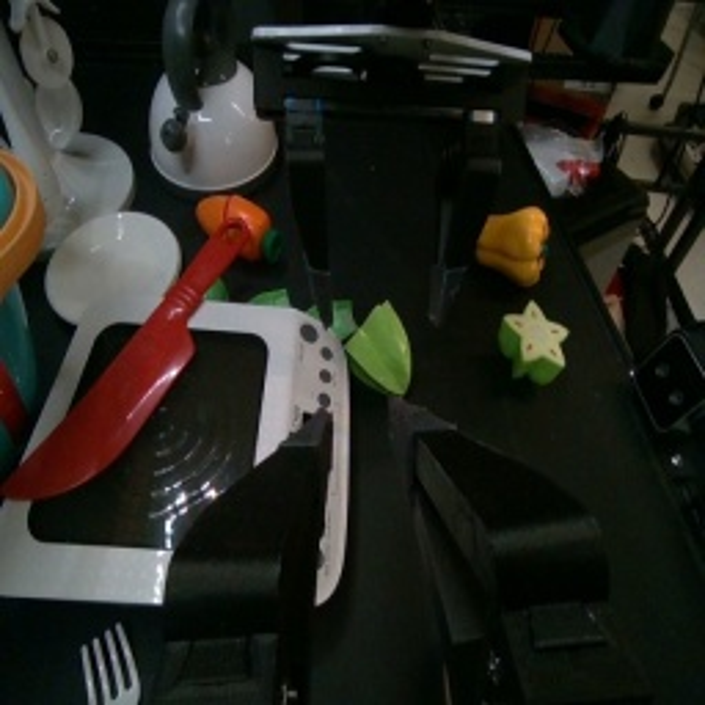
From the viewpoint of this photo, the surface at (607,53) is 23.0 inches away.
